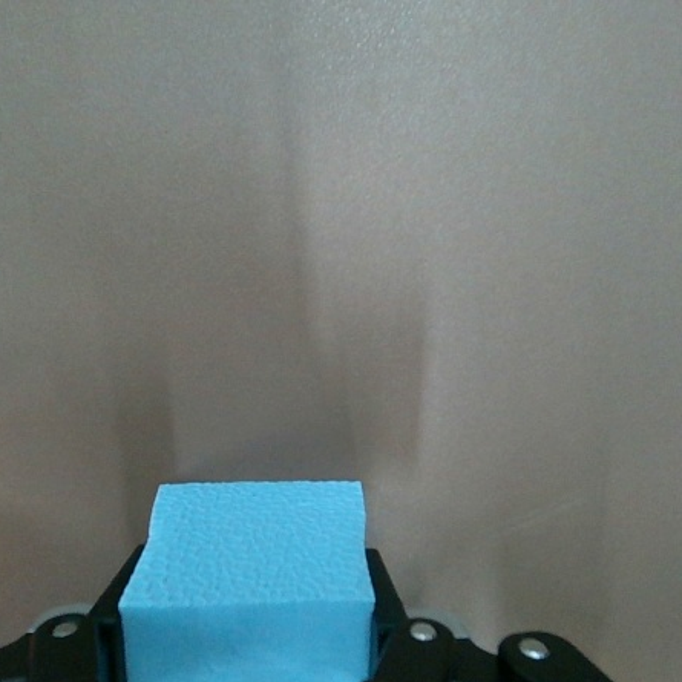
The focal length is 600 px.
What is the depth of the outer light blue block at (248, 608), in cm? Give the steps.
True size ≈ 5.3 cm
Endpoints: (120, 608), (373, 608)
Size in the image = 373 - 120 = 253 px
Distance = focal length · true size / size in the image = 600 · 5.3 / 253 = 12.6 cm
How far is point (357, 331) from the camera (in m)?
0.167
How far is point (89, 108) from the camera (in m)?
0.153
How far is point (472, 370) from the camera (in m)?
0.169
